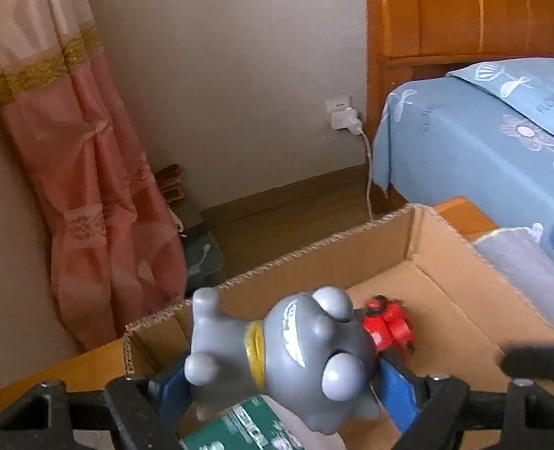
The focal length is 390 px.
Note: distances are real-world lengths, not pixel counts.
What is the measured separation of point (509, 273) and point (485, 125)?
589 mm

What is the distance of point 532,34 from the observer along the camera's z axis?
101.5cm

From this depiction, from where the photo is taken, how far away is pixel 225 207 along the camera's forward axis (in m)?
1.26

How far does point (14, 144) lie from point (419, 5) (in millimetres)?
1008

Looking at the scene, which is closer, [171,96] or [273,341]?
[273,341]

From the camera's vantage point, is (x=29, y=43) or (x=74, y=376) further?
(x=29, y=43)

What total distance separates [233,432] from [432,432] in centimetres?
15.7

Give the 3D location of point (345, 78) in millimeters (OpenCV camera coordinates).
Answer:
(211, -463, 1144)

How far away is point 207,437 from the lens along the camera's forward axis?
192mm

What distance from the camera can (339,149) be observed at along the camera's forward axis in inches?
51.07

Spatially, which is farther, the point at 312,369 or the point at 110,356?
the point at 110,356

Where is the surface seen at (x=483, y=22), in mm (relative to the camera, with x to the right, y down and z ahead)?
(619, -642, 945)

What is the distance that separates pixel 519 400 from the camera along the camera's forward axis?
0.237ft

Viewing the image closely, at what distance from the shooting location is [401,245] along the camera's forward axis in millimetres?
322

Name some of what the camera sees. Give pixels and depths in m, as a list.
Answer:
- open cardboard box (443, 281): 0.301 m
- green label (252, 436): 0.189 m
- wooden headboard (490, 7): 0.928 m

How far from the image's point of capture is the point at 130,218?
29.37 inches

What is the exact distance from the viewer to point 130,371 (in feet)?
0.71

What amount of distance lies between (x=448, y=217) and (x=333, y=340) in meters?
0.33
